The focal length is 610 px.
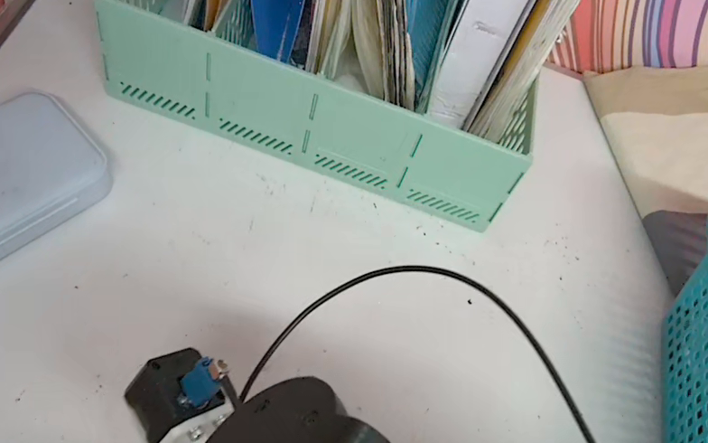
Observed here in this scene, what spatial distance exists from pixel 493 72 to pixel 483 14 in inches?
1.85

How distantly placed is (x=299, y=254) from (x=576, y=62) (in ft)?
1.32

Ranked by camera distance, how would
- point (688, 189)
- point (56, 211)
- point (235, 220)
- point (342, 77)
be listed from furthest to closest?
point (688, 189), point (342, 77), point (235, 220), point (56, 211)

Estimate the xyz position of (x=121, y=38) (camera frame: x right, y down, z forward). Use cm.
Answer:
(-16.5, -12.0, 44.4)

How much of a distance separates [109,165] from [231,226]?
93 mm

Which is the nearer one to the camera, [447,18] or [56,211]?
[56,211]

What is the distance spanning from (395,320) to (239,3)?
25.4 cm

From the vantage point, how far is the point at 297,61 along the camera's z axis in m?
0.53

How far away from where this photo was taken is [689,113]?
2.052 ft

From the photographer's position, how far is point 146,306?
408 millimetres

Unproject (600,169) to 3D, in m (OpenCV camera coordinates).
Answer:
(0.235, -0.045, 0.584)

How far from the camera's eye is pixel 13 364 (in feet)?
1.21

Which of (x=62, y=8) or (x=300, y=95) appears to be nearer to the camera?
(x=300, y=95)

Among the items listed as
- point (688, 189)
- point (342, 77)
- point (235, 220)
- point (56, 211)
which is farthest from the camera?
point (688, 189)

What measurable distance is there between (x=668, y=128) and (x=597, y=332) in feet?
0.79

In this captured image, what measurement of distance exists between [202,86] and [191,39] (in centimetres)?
3.9

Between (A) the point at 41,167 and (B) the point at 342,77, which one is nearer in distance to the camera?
(A) the point at 41,167

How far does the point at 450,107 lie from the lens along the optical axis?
0.53m

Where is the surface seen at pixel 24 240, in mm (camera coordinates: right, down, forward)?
(-219, 13, 403)

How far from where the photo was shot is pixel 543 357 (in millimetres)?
455

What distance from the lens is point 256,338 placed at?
41.3cm

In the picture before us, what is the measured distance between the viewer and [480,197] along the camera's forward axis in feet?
1.56

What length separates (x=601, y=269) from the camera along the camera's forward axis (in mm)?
518
